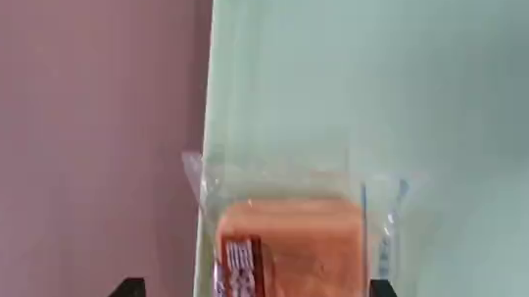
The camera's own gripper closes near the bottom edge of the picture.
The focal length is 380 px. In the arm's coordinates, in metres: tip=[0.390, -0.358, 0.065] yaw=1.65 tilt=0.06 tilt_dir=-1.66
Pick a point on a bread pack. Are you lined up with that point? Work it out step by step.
Bread pack: at (293, 278)
Where the gripper would land: (263, 270)
Gap right in the picture ≈ 0.014 m
Gap up in the picture ≈ -0.004 m
Picture right, in the arm's axes = (cos(yaw), sin(yaw)) = (cos(1.65), sin(1.65)) = (-0.079, 0.997)
Picture up, in the arm's axes = (-sin(yaw), cos(yaw)) = (-0.997, -0.079)
Move = gap right × picture right + gap up × picture up = 0.014 × (-0.079, 0.997) + (-0.004) × (-0.997, -0.079) = (0.003, 0.014) m
Goal = tip + move = (0.390, -0.358) + (0.003, 0.014) = (0.393, -0.344) m
Distance to move = √(0.003² + 0.014²) = 0.014 m
Lined up (within 0.02 m)? 0.014 < 0.02, so yes
